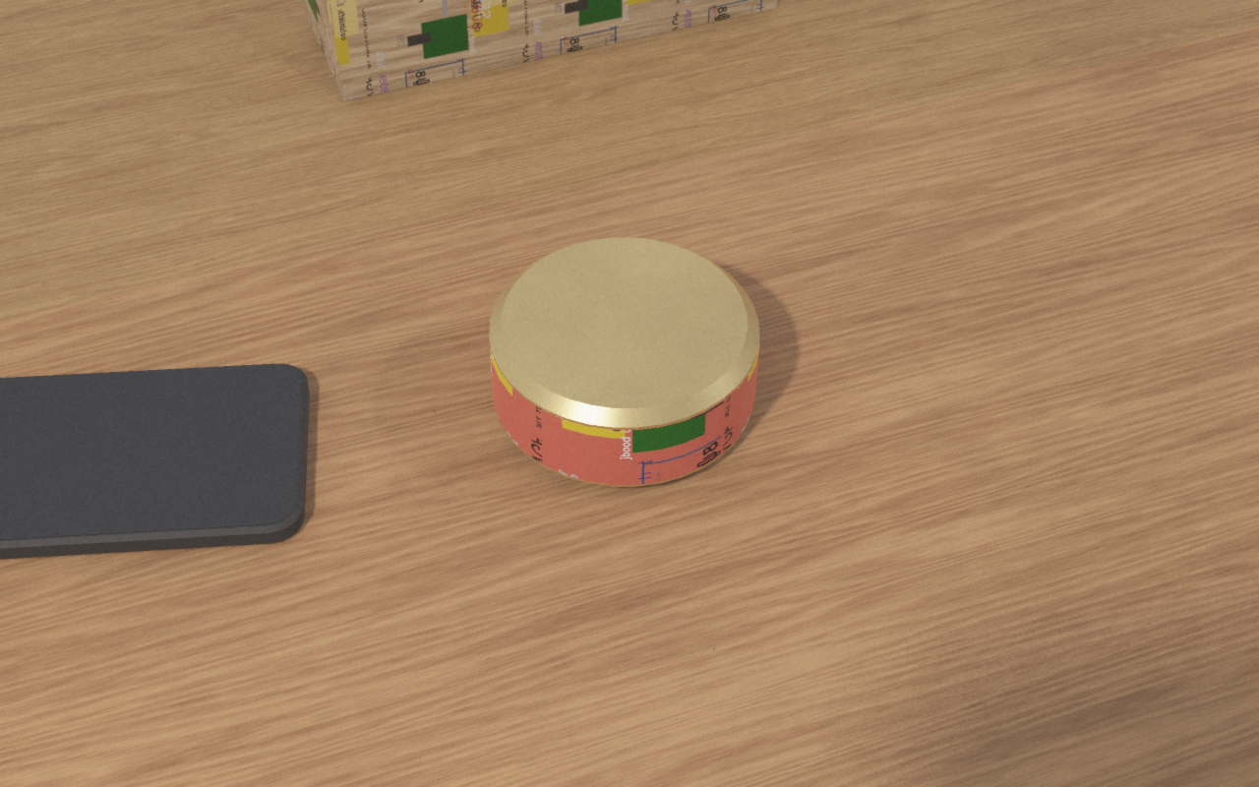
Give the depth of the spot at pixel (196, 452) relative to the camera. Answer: 59.5 centimetres
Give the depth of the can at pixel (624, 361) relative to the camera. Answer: 58.6 centimetres
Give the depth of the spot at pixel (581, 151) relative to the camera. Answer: 182.2 centimetres
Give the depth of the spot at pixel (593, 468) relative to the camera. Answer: 58.7 centimetres
